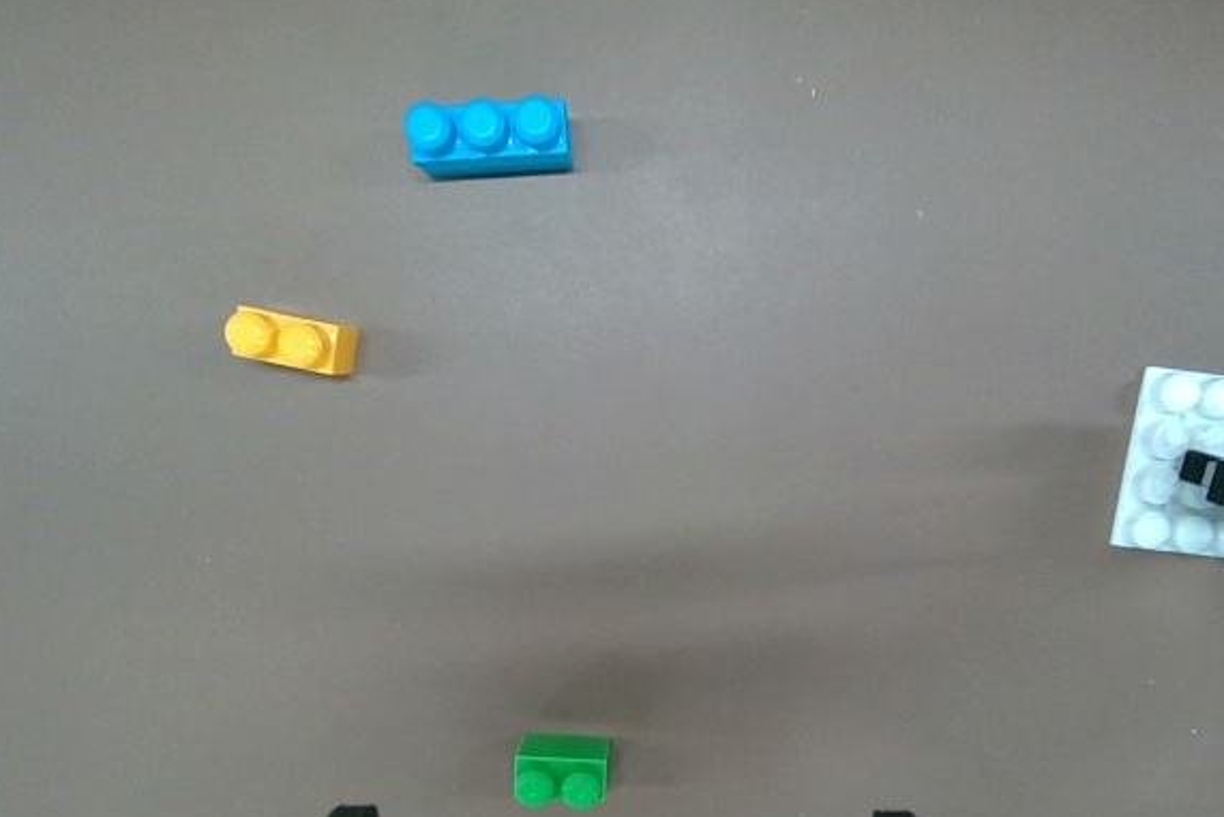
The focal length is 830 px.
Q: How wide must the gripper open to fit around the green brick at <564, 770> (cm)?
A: 6.2 cm.
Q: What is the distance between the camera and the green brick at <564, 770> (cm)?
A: 56.2 cm.
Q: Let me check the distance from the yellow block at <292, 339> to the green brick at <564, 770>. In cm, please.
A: 32.7 cm.
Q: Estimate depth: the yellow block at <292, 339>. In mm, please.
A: 505 mm.
